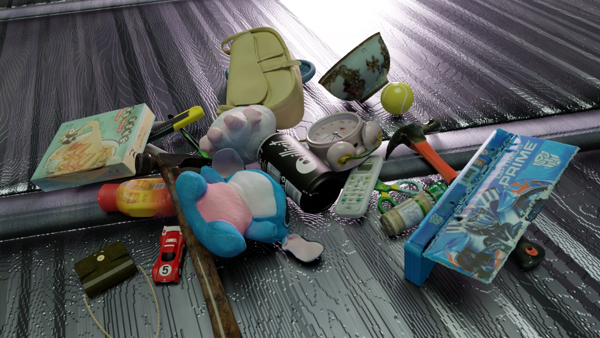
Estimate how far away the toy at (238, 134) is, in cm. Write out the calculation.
Opposite edges: (206, 132), (275, 132)
Physical size ≈ 11.8 cm
Size in pixels = 275 - 206 = 69 px
Focal length ≈ 430 px
Distance = focal length · physical size / size in pixels = 430 · 11.8 / 69 = 73.5 cm
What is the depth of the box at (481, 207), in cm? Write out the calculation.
Opposite edges: (524, 135), (420, 286)
Physical size ≈ 24.4 cm
Size in pixels = √((524 - 420)² + (286 - 135)²) = 183 px
Distance = focal length · physical size / size in pixels = 430 · 24.4 / 183 = 57.3 cm
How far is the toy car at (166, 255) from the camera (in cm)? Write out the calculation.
Opposite edges: (175, 225), (164, 282)
Physical size ≈ 8.6 cm
Size in pixels = √((175 - 164)² + (282 - 225)²) = 58 px
Distance = focal length · physical size / size in pixels = 430 · 8.6 / 58 = 63.8 cm
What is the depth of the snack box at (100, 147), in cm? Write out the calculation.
Opposite edges: (31, 180), (154, 115)
Physical size ≈ 25.2 cm
Size in pixels = √((154 - 31)² + (180 - 115)²) = 139 px
Distance = focal length · physical size / size in pixels = 430 · 25.2 / 139 = 78.0 cm
